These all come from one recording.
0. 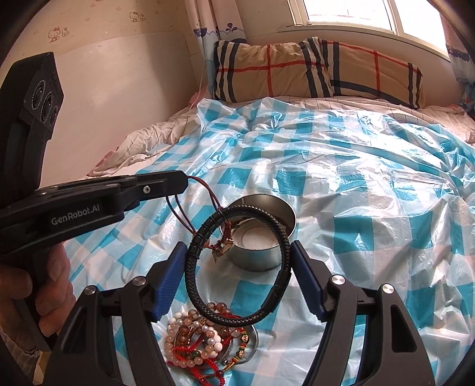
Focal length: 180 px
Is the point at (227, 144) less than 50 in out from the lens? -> Yes.
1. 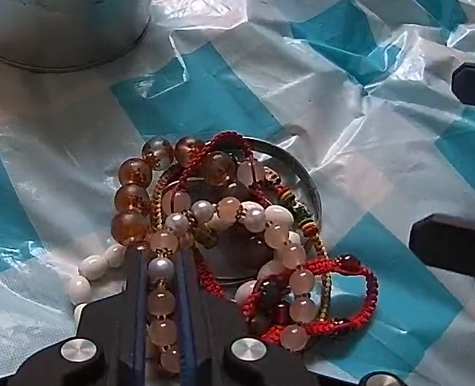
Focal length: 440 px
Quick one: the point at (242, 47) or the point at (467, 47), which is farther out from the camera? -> point at (467, 47)
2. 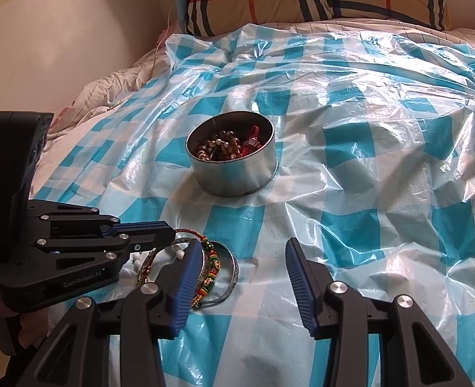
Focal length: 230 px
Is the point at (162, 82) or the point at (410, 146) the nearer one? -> point at (410, 146)
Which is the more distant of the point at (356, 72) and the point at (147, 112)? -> point at (147, 112)
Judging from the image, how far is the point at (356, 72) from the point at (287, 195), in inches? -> 11.0
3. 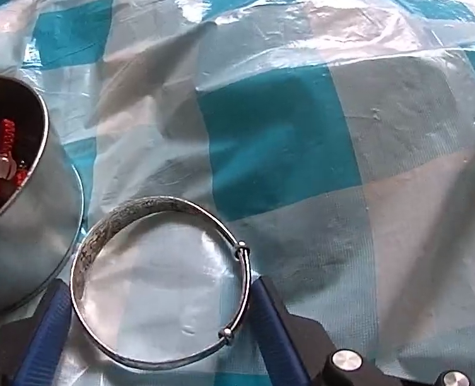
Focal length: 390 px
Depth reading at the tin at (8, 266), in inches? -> 4.5
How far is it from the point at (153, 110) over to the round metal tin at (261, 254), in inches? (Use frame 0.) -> 40.7
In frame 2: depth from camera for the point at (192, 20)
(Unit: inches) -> 31.6
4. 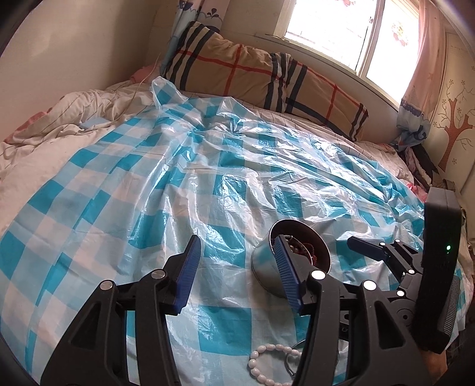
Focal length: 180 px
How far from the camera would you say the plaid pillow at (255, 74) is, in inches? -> 29.1
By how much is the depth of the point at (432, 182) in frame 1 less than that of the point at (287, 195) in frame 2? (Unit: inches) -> 1.2
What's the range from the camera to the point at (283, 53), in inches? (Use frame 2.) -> 20.8
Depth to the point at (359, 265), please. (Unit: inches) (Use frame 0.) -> 6.6
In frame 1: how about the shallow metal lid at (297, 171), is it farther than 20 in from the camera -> No.
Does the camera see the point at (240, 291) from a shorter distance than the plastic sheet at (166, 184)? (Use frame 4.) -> Yes.
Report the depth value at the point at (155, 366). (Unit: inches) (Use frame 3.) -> 4.2
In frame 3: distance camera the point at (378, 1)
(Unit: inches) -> 7.1
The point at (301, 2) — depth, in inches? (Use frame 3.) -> 7.0
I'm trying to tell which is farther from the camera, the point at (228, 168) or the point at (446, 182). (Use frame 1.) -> point at (446, 182)
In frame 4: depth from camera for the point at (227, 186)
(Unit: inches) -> 12.2
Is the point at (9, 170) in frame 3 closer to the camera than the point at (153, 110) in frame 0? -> Yes.
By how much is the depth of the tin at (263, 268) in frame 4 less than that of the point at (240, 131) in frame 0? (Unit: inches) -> 17.6
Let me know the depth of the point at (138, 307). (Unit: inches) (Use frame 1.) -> 3.8
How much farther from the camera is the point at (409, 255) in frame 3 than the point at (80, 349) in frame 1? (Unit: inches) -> 1.0
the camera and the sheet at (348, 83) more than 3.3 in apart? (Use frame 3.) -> Yes.
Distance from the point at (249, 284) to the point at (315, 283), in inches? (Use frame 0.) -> 5.8
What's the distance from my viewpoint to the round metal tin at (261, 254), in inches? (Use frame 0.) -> 7.7
